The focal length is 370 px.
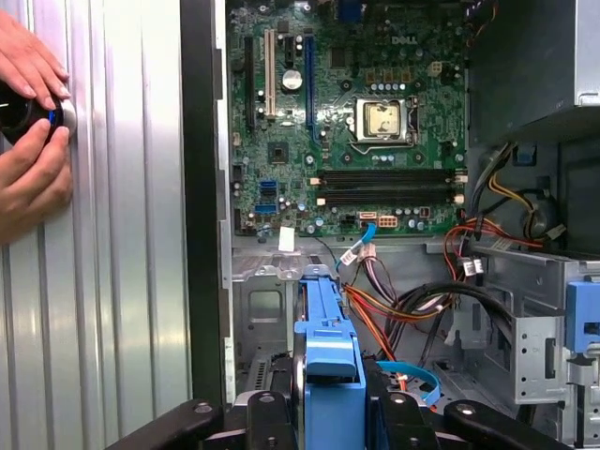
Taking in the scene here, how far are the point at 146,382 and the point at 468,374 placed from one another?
351mm

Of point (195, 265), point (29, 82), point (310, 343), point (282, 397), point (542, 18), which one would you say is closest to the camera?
point (282, 397)

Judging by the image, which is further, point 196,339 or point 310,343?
point 196,339

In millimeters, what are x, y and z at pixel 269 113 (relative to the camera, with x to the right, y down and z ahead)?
(-30, -115, 370)

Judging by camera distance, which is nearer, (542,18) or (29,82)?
(542,18)

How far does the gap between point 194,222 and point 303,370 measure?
0.129 m

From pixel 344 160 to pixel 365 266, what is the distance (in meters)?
0.112

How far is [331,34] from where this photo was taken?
0.381m

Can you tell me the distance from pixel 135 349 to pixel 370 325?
0.856 feet

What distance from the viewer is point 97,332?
407 mm

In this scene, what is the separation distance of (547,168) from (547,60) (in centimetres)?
16.5

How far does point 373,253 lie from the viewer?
0.391m

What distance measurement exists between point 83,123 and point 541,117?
43.5 cm

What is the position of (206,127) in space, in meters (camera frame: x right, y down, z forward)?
(-0.058, -0.063, 0.229)

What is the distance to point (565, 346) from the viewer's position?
0.821 feet

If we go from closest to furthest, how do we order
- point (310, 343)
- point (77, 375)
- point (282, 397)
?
point (282, 397) → point (310, 343) → point (77, 375)

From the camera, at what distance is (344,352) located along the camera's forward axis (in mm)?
131

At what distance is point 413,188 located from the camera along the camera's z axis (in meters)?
0.385

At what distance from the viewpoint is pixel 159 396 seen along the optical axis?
0.412 m

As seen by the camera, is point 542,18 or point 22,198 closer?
point 542,18

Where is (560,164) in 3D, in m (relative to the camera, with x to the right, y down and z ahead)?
(0.282, -0.070, 0.397)

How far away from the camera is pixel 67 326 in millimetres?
405

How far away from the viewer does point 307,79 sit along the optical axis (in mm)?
379
